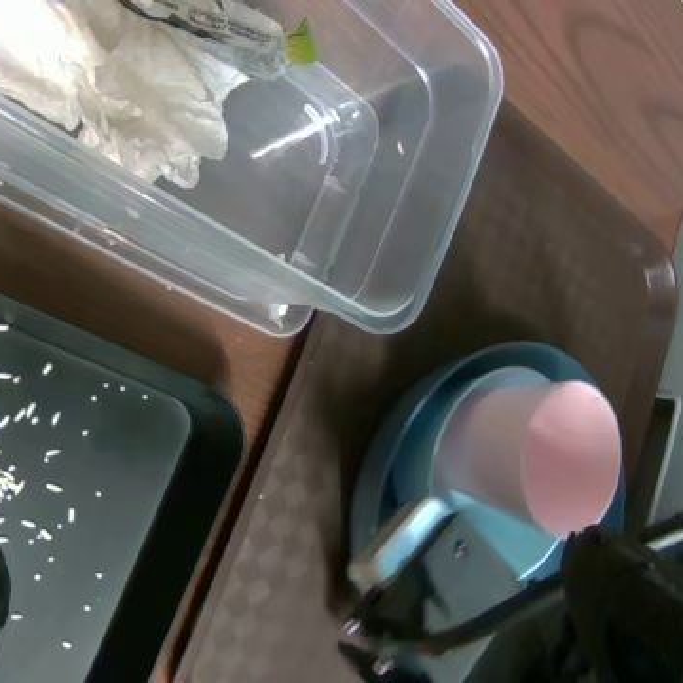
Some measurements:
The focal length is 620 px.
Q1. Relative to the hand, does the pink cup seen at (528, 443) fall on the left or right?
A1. right

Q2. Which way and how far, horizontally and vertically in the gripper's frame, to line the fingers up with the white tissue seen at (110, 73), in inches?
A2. 2.6 inches to the left; 2.4 inches up

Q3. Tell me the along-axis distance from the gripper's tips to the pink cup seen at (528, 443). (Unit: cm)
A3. 16.1 centimetres

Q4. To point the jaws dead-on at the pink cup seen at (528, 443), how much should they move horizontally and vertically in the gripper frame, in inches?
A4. 4.5 inches to the right; 3.6 inches down

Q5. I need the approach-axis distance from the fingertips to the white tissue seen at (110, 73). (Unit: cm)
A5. 19.0 centimetres

